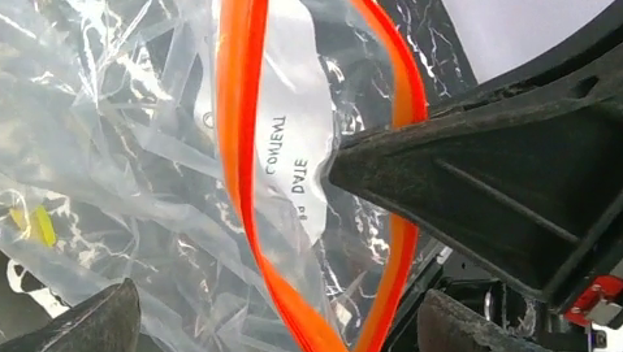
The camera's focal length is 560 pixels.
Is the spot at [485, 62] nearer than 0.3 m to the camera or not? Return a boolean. False
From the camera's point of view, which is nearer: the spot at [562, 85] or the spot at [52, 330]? Looking at the spot at [562, 85] and the spot at [52, 330], the camera sits closer to the spot at [52, 330].
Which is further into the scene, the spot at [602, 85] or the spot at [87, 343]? Given the spot at [602, 85] and the spot at [87, 343], the farther one from the lens is the spot at [602, 85].
